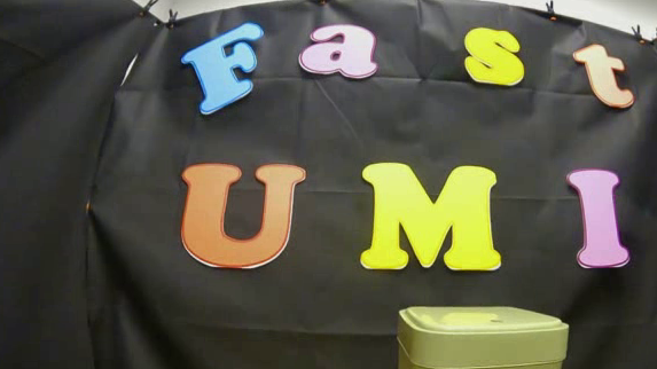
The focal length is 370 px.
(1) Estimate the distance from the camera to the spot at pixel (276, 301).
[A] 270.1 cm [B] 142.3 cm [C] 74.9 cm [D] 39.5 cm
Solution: C
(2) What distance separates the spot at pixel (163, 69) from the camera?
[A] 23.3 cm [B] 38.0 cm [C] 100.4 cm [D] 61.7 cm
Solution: C
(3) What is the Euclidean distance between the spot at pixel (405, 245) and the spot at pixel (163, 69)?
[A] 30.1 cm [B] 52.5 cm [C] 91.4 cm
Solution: C
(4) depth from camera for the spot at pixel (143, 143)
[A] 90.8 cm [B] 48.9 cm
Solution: A
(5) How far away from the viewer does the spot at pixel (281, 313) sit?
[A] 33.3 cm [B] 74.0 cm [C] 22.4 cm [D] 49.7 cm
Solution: B
